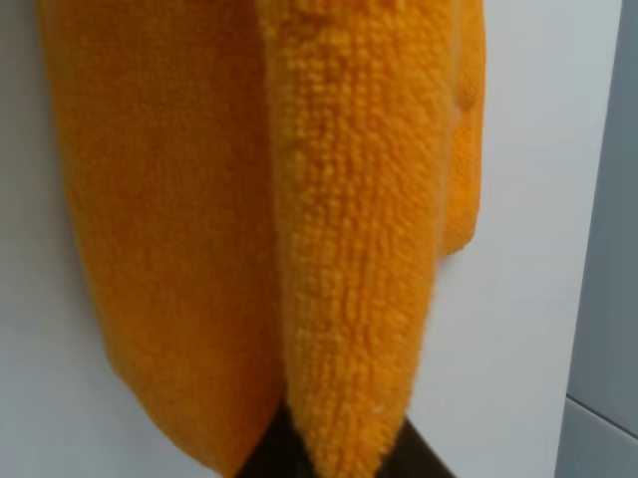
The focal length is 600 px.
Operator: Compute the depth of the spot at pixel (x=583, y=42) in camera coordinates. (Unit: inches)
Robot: Approx. 11.7 in
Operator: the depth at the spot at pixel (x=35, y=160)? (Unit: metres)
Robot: Approx. 0.175 m
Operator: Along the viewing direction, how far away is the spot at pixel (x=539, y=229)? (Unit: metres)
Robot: Approx. 0.332 m
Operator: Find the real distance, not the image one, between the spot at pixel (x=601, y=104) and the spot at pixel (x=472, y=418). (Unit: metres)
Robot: Approx. 0.192 m
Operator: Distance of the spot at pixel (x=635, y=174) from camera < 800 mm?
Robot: Yes
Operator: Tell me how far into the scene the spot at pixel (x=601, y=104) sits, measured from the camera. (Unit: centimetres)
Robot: Approx. 32.4 cm
